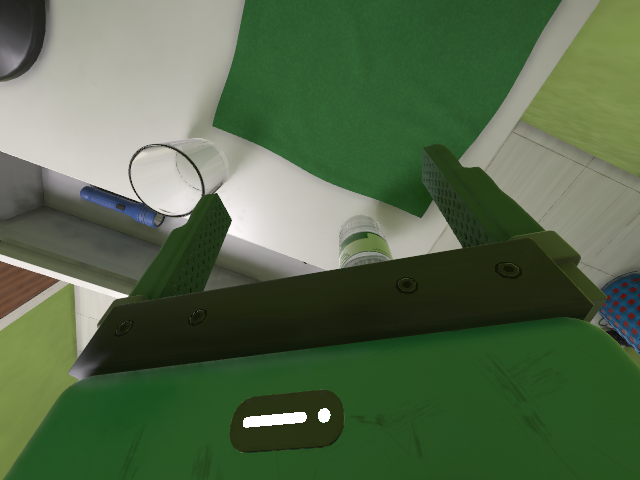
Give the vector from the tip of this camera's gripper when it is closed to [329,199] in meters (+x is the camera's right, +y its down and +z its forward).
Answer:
(0.014, -0.028, 0.234)

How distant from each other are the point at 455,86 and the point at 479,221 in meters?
0.30

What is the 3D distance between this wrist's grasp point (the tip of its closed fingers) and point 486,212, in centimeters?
8.5

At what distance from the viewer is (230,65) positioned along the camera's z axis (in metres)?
0.32

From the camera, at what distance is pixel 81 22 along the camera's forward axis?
0.30m

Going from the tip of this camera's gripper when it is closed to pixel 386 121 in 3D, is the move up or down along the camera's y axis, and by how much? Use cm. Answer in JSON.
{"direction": "up", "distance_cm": 11.5}

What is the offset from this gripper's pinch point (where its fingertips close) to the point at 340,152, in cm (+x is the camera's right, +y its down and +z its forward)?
(2.7, -8.3, 20.0)

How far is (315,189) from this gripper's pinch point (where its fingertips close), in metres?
0.23

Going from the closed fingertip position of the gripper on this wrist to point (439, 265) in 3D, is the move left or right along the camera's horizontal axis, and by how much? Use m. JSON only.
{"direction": "right", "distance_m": 0.028}

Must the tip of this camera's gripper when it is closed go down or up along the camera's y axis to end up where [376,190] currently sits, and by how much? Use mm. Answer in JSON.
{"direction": "up", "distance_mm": 38}

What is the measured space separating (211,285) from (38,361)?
194.0 centimetres

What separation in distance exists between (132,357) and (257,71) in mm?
337

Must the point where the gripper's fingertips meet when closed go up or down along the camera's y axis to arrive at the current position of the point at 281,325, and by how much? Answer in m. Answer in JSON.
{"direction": "down", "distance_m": 0.048}

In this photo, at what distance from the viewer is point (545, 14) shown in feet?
0.90

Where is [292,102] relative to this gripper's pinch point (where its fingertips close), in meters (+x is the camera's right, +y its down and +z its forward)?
(-0.032, -0.136, 0.177)

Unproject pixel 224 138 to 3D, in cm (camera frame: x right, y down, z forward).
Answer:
(-12.4, -13.2, 35.3)

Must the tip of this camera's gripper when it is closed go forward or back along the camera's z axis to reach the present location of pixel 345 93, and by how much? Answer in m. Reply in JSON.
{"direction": "forward", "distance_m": 0.169}

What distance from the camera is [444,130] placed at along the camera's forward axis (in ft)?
1.09

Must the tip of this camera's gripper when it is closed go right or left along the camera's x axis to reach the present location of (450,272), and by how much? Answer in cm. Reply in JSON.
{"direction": "right", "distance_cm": 2.9}

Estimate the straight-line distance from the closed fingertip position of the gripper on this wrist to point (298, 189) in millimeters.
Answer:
235
